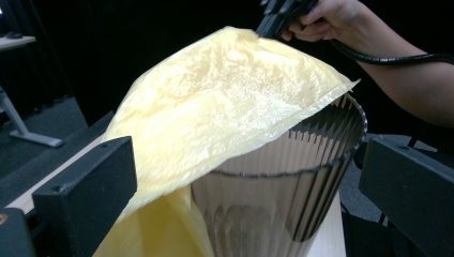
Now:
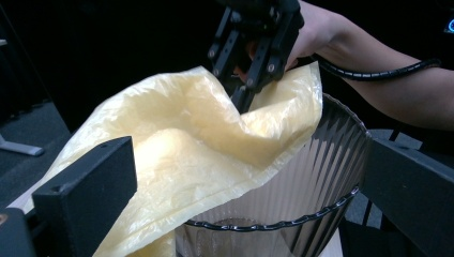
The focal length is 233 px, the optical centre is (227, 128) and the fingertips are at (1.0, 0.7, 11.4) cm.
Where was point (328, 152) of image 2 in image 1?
[334, 148]
